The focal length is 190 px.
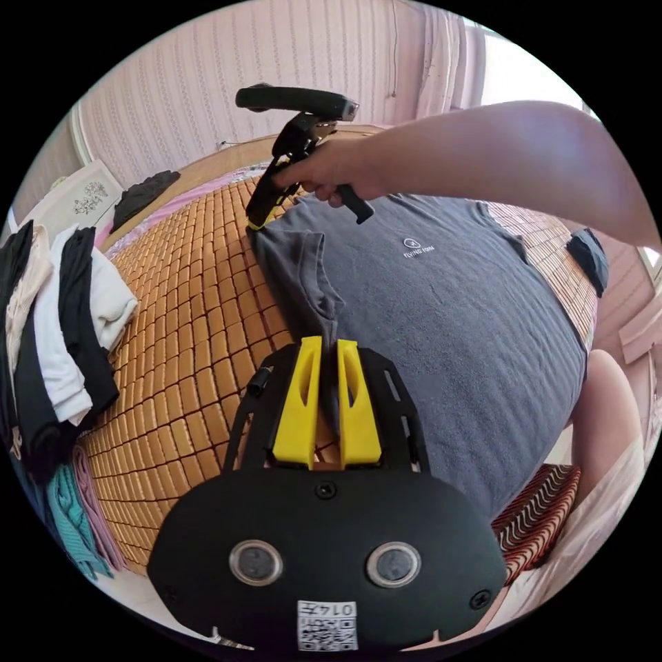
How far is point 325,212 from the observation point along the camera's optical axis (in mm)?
339

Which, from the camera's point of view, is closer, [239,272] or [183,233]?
[239,272]

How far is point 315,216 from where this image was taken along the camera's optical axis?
0.330 metres

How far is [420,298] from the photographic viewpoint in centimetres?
24.2

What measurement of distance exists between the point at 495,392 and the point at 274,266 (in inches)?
13.42

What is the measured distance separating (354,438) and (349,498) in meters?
0.024

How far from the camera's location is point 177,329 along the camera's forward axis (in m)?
0.239

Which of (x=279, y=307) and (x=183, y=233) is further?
(x=183, y=233)

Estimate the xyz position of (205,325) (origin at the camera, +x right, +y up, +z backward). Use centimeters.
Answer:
(-18.0, 1.6, -23.8)

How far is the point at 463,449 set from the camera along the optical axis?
15.9cm

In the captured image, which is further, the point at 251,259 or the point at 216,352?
the point at 251,259

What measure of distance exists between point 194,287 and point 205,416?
211 mm

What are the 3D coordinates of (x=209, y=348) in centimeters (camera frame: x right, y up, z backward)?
(-16.1, -1.6, -22.2)

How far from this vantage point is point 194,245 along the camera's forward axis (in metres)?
0.321

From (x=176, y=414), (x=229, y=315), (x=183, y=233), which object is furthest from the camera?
(x=183, y=233)

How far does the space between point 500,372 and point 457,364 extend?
0.070 metres

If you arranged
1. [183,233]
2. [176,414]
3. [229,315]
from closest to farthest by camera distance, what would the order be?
[176,414] → [229,315] → [183,233]

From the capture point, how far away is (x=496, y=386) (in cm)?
18.5

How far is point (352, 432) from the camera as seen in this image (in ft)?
0.224

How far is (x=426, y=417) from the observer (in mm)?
177

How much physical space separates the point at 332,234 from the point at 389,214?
0.145 m

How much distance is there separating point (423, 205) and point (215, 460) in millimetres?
592

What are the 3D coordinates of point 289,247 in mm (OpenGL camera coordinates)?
(-68, 135, -272)
